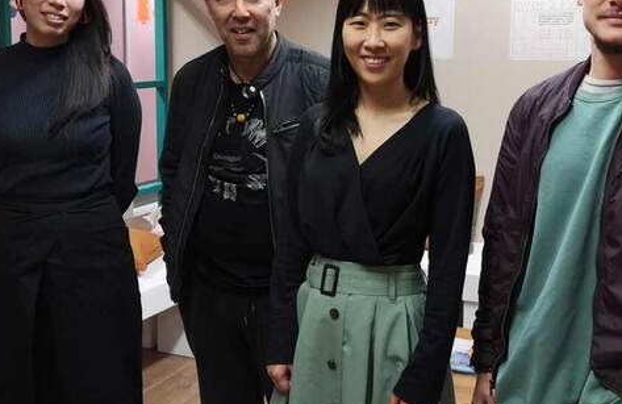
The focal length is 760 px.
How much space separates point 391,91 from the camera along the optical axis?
139cm

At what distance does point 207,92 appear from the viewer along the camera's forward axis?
1.74m

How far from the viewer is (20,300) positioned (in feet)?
6.04

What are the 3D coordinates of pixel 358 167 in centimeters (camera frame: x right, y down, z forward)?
(8, -6, 135)

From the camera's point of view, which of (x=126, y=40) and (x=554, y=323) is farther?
(x=126, y=40)

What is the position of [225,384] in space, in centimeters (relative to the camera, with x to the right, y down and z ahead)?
(-20, 43, 183)

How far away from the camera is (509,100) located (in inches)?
133

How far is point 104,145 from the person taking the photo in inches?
74.4

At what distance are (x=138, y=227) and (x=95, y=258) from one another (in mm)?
1502

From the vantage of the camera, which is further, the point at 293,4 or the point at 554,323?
the point at 293,4

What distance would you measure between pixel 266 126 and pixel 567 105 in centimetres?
67

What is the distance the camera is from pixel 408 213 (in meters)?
1.33

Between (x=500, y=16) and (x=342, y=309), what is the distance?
2.38 meters

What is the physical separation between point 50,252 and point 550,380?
1173mm

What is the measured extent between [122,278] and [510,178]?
1.06m

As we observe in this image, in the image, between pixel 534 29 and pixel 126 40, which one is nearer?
pixel 534 29

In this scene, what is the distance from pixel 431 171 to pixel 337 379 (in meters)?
0.41

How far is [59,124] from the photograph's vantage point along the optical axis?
1790mm

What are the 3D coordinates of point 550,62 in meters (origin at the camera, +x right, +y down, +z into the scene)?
(1.07, -0.62, 3.29)

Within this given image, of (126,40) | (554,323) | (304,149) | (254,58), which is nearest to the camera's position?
(554,323)

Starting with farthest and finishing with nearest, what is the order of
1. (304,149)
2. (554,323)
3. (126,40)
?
(126,40) → (304,149) → (554,323)

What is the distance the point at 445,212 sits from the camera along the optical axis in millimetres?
1318

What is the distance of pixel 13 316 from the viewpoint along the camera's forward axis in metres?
1.86
